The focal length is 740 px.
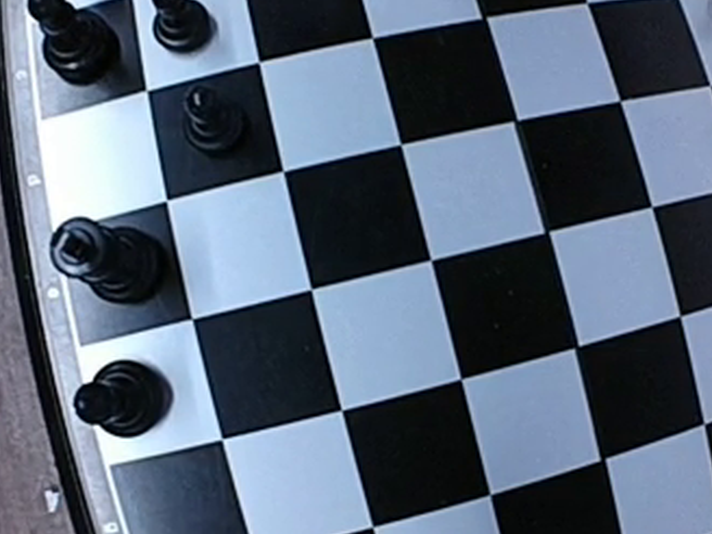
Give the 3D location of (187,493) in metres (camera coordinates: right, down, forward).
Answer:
(-0.044, 0.058, 0.181)

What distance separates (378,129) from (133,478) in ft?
0.366

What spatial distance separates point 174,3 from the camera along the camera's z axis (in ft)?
0.573

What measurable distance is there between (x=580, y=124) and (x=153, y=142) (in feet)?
0.381

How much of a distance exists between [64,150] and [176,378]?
0.069 meters

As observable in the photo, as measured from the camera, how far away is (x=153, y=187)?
0.189m

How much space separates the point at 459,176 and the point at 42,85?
11.9 cm

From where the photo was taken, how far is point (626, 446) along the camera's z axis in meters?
0.186

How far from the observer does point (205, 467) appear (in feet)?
0.596

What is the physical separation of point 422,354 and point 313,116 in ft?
0.225

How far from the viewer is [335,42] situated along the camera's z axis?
0.641 feet

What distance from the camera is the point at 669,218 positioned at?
0.193 metres

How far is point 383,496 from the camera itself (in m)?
0.182

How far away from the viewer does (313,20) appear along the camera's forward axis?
19.6 centimetres

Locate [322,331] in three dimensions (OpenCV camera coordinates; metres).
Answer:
(-0.009, 0.016, 0.186)

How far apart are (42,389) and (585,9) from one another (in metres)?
0.185

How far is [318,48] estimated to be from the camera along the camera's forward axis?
0.639 feet

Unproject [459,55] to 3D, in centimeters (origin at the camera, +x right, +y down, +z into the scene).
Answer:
(2.8, -5.8, 19.6)
